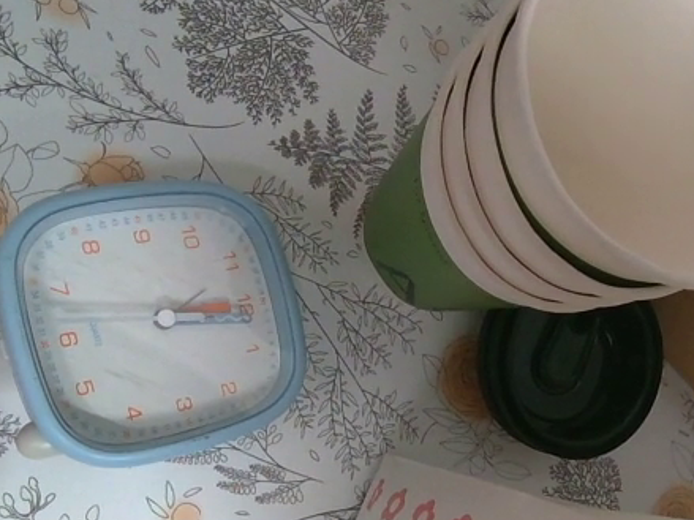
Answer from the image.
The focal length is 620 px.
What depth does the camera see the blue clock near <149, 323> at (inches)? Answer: ~8.2 in
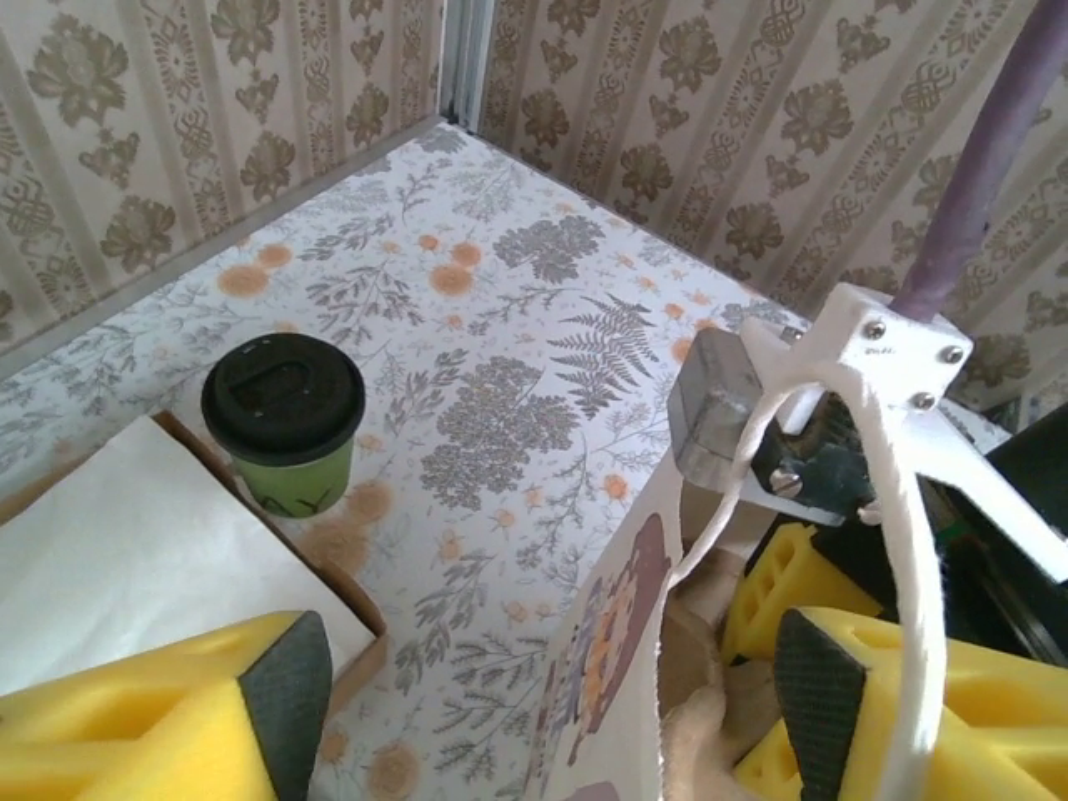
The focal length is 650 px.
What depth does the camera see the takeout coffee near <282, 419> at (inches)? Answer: ~13.7 in
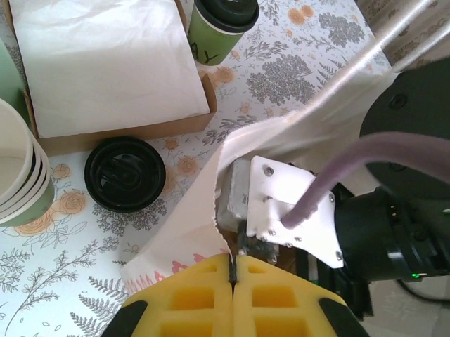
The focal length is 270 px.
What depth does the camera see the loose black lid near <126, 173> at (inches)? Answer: ~13.1 in
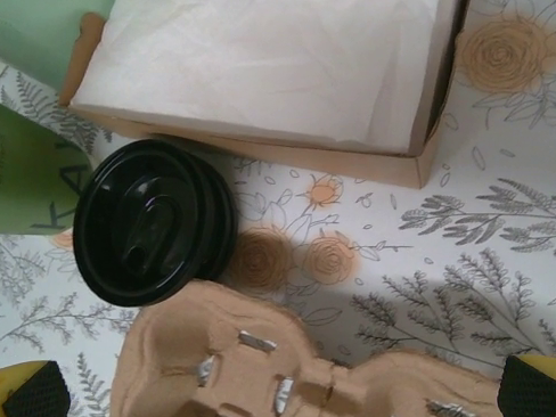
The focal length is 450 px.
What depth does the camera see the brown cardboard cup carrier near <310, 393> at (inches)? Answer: ~7.8 in
